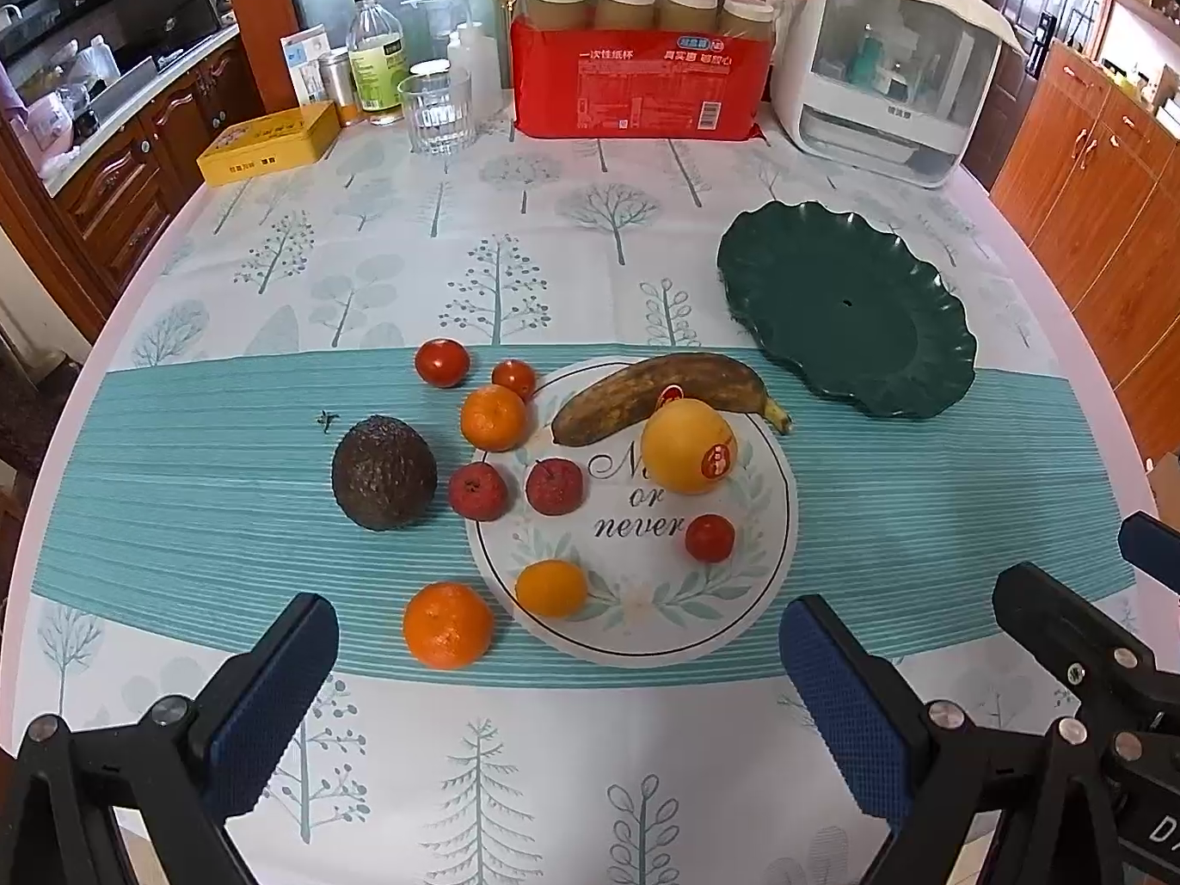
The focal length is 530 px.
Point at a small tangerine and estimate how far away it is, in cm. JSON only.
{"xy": [551, 586], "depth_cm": 26.4}
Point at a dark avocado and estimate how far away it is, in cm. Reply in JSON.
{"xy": [383, 472], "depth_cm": 26.4}
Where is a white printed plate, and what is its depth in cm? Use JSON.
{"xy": [734, 605], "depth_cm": 27.9}
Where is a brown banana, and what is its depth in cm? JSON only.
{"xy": [663, 396], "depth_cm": 31.9}
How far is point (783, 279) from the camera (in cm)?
39.5
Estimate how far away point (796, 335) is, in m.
0.362
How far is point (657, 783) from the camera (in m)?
0.231
